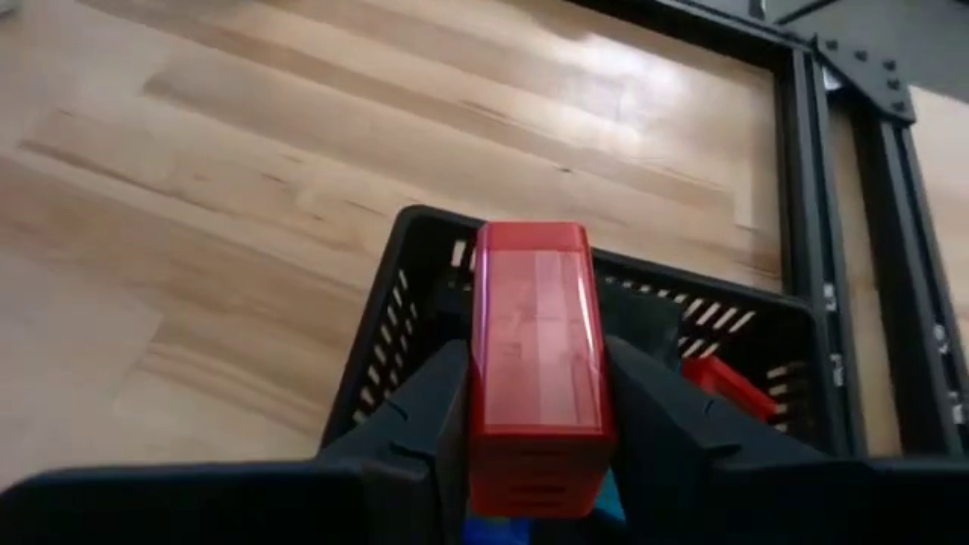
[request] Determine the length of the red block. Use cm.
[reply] 6.5
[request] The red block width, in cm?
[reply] 2.6
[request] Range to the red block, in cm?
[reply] 9.3
